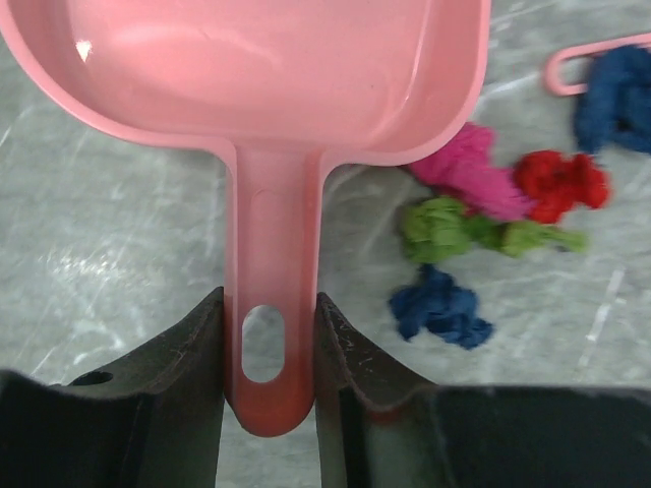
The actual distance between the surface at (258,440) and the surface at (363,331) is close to 7.8 cm.
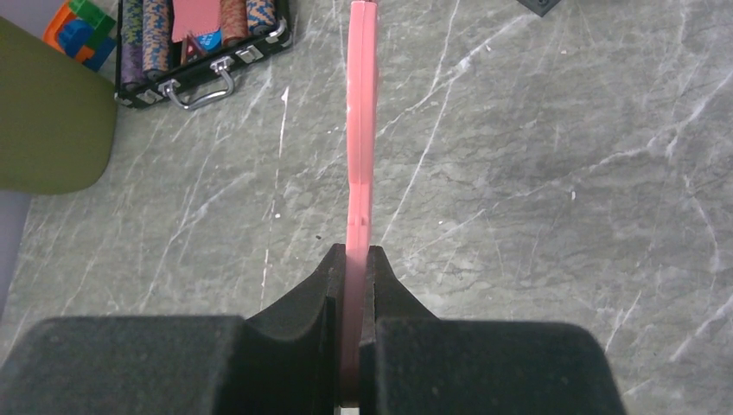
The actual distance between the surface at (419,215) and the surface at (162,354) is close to 37.9 cm.
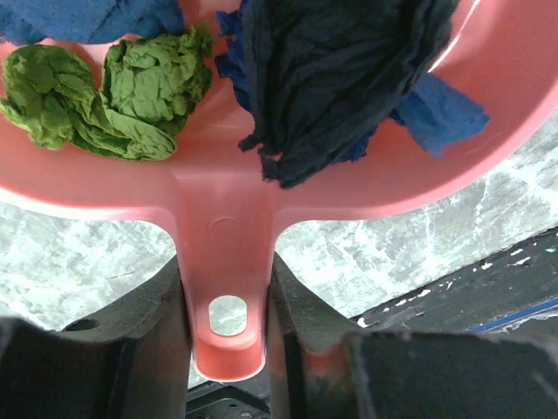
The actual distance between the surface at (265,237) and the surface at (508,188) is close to 13.7 cm.
